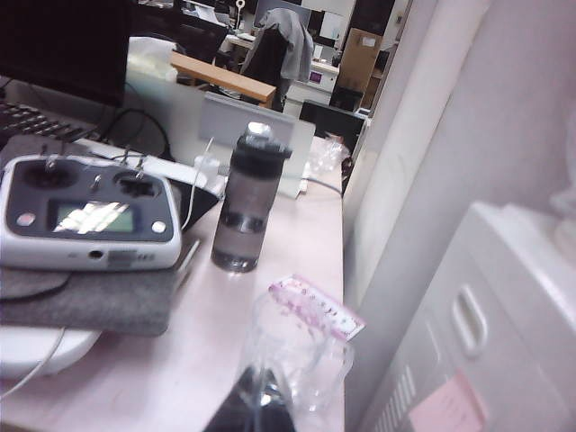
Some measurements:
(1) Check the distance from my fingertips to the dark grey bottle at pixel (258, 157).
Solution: Approximately 43.3 cm.
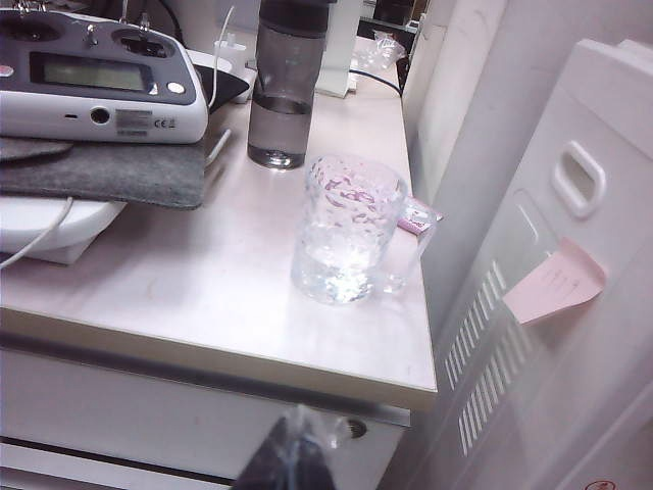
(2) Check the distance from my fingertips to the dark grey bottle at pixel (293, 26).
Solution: Approximately 44.5 cm.
